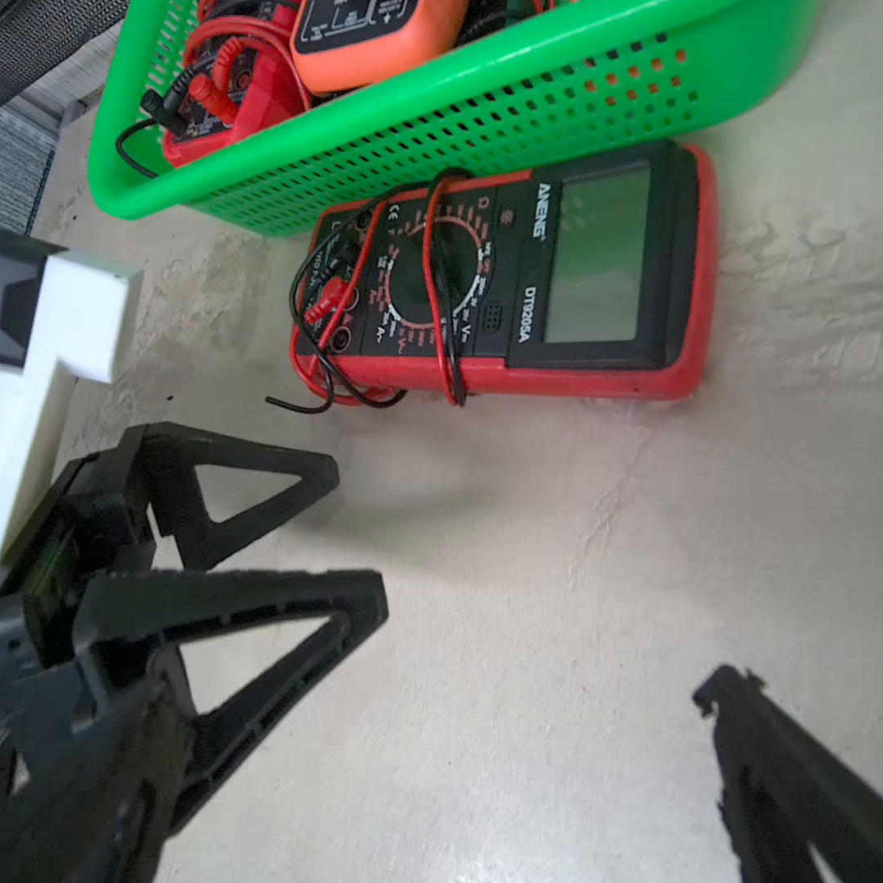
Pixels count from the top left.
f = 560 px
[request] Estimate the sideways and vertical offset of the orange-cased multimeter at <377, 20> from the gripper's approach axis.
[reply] Left by 2.8 centimetres / up by 11.6 centimetres
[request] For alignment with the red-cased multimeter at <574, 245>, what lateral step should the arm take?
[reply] Right by 4.8 centimetres
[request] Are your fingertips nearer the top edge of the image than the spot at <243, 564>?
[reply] No
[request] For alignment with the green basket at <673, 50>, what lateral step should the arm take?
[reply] Right by 7.1 centimetres
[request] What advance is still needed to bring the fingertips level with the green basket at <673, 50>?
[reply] 13.9 centimetres
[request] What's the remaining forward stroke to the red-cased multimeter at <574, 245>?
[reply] 14.8 centimetres
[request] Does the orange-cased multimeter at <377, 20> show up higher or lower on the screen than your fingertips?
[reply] Higher
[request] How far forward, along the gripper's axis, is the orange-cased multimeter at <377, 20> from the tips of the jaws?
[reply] 20.0 centimetres
